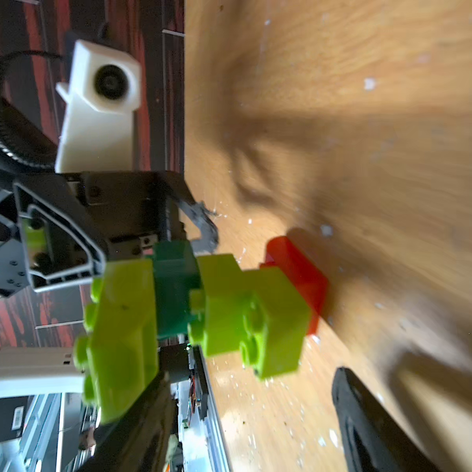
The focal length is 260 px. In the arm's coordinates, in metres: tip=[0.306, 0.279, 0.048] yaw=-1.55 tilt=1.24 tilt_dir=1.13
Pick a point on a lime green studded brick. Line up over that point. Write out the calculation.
Lime green studded brick: at (117, 351)
Where the gripper would land: (346, 362)
Gap right in the picture ≈ -0.008 m
Gap up in the picture ≈ 0.014 m
Picture right, in the arm's axes = (cos(yaw), sin(yaw)) = (cos(-1.55), sin(-1.55)) = (0.021, -1.000)
Picture up, in the arm's axes = (-sin(yaw), cos(yaw)) = (1.000, 0.021)
Move = gap right × picture right + gap up × picture up = -0.008 × (0.021, -1.000) + 0.014 × (1.000, 0.021) = (0.014, 0.008) m
Target = tip + move = (0.306, 0.279) + (0.014, 0.008) = (0.320, 0.287) m
Length of the move = √(0.014² + 0.008²) = 0.016 m
Already lined up (within 0.02 m)? 0.016 < 0.02, so yes
